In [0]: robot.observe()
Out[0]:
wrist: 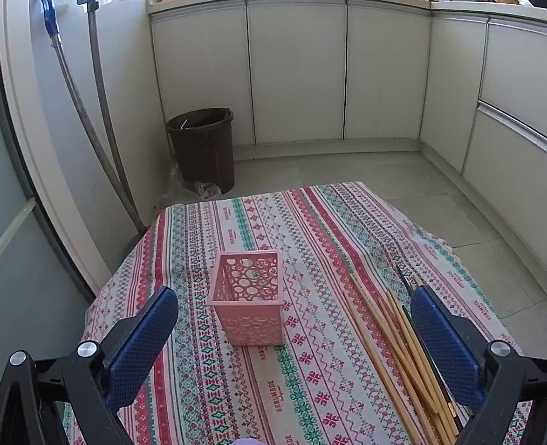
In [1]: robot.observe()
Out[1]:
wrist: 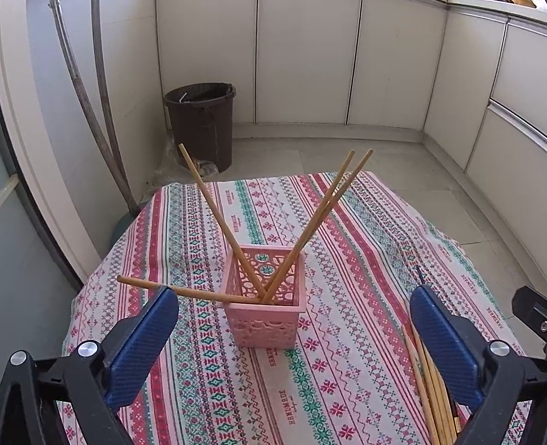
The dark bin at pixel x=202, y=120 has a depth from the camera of 88 cm.
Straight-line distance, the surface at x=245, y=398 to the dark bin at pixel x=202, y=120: 83 cm.
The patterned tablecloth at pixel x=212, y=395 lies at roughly 26 cm from the camera.
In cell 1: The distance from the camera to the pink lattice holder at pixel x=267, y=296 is 29 cm.
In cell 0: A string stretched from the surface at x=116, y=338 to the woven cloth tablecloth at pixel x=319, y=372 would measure 28 cm.
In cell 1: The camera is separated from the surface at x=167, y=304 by 10 cm.
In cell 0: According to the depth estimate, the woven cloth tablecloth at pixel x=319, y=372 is 30 cm from the camera.
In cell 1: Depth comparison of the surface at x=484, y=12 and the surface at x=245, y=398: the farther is the surface at x=484, y=12.
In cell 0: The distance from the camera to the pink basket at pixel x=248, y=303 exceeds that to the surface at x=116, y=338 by 20 cm.
